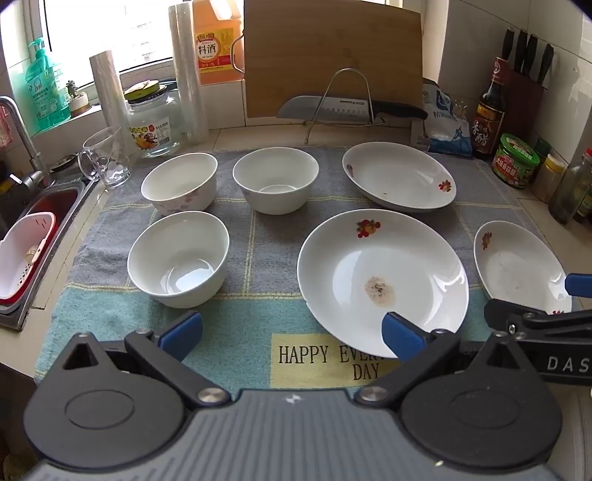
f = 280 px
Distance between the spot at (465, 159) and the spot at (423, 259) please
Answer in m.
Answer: 0.35 meters
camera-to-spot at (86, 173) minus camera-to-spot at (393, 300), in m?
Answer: 0.13 meters
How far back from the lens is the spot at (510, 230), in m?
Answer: 0.31 meters
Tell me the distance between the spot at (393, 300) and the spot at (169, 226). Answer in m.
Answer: 0.26 meters
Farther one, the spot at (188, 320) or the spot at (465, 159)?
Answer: The spot at (465, 159)
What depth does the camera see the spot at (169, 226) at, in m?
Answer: 0.29 meters
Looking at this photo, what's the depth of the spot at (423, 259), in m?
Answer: 0.30 meters
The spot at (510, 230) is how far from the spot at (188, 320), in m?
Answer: 0.42 meters
